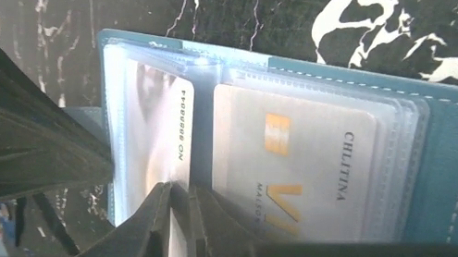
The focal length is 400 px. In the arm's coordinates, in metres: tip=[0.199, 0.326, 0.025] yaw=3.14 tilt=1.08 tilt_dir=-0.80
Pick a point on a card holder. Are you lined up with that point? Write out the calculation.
Card holder: pixel (450, 120)
Spot straight below the gripper: (179, 190)
Gap right in the picture ≈ 0.081 m
Gap up in the picture ≈ 0.034 m
Picture right, in the arm's axes = (cos(yaw), sin(yaw)) = (cos(3.14), sin(3.14)) = (-1.000, 0.002)
Picture up, in the arm's axes = (-sin(yaw), cos(yaw)) = (-0.002, -1.000)
Move = gap right * picture right + gap up * picture up = 0.081 * (-1.000, 0.002) + 0.034 * (-0.002, -1.000) = (-0.081, -0.034) m
New position = tip + move = (0.199, 0.326) + (-0.081, -0.034) = (0.118, 0.292) m
Distance to move = sqrt((-0.081)^2 + (-0.034)^2) = 0.088 m
Lined up (within 0.02 m)? 0.088 >= 0.02, so no
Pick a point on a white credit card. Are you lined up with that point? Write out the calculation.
White credit card: pixel (294, 144)
Spot straight below the gripper: (179, 190)
Gap right in the picture ≈ 0.047 m
Gap up in the picture ≈ 0.024 m
Picture right, in the arm's axes = (cos(yaw), sin(yaw)) = (cos(3.14), sin(3.14)) = (-1.000, 0.002)
Picture up, in the arm's axes = (-sin(yaw), cos(yaw)) = (-0.002, -1.000)
Move = gap right * picture right + gap up * picture up = 0.047 * (-1.000, 0.002) + 0.024 * (-0.002, -1.000) = (-0.047, -0.024) m
New position = tip + move = (0.199, 0.326) + (-0.047, -0.024) = (0.152, 0.302) m
Distance to move = sqrt((-0.047)^2 + (-0.024)^2) = 0.053 m
Lined up (within 0.02 m)? 0.053 >= 0.02, so no
